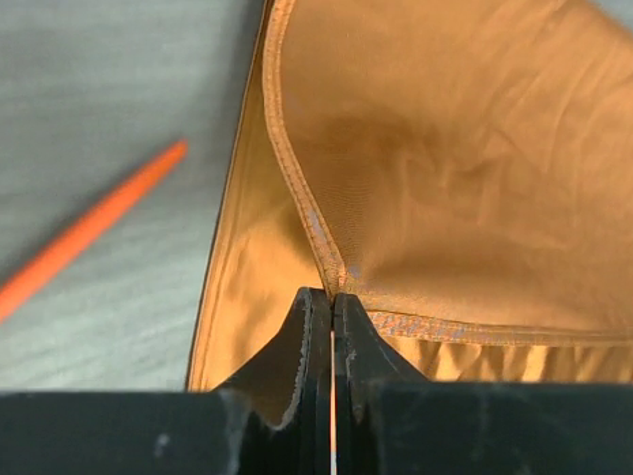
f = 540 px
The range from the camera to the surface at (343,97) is 23 cm.
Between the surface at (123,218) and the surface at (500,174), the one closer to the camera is the surface at (123,218).
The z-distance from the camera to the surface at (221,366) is 23 cm.
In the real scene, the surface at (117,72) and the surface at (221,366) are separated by 12 cm, point to point.
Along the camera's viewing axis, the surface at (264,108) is 20 cm out.
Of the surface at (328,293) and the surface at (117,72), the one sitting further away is the surface at (117,72).
